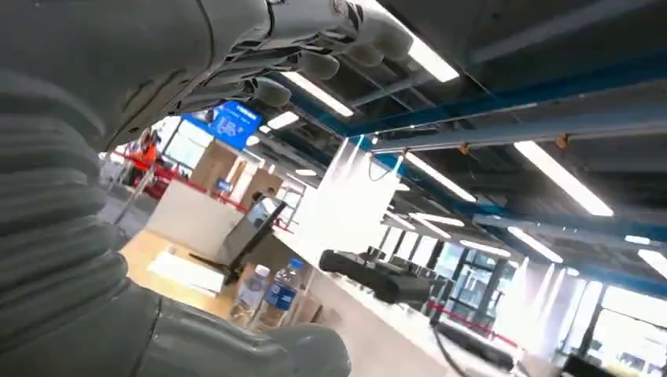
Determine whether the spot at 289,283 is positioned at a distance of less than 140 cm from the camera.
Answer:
Yes.
